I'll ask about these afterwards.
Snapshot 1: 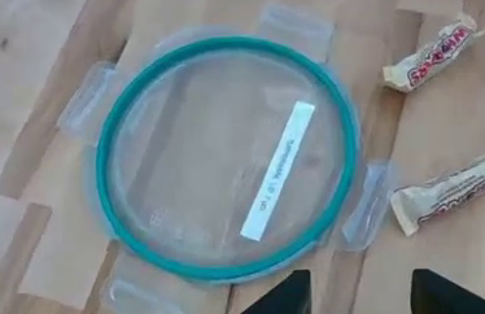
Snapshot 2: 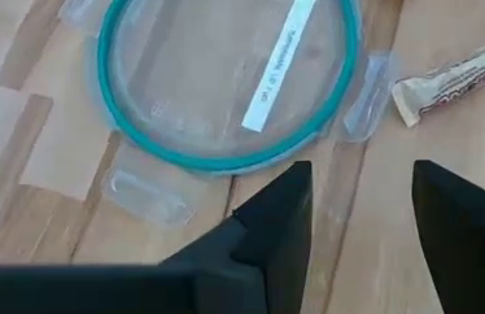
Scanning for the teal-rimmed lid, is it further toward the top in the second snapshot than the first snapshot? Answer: Yes
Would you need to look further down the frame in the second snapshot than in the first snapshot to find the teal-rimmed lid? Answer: No
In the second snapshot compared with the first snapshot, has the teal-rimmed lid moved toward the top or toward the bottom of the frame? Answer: Toward the top
